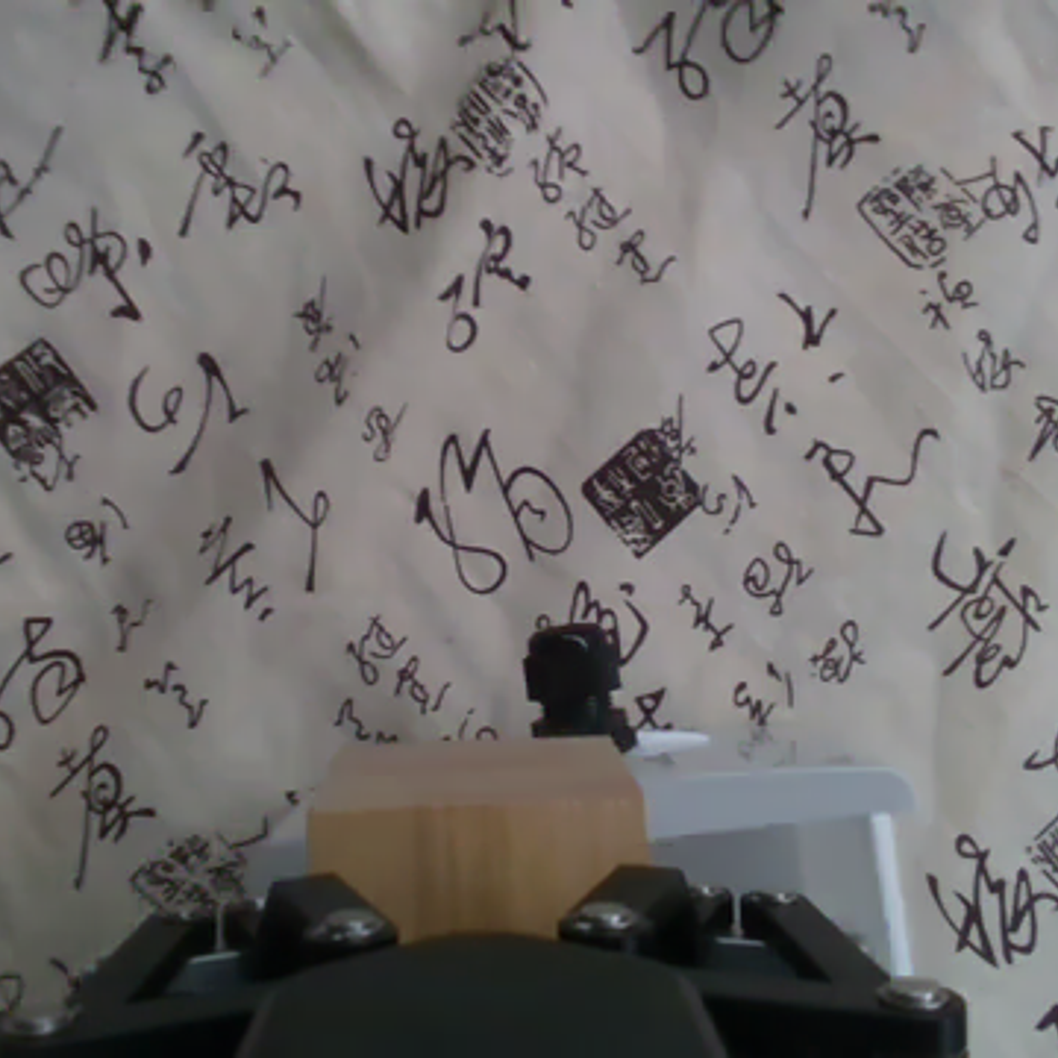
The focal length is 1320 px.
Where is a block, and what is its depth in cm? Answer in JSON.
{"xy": [474, 833], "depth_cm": 14.8}
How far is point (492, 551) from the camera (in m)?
0.409
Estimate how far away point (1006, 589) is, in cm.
41.0
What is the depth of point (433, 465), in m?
0.409
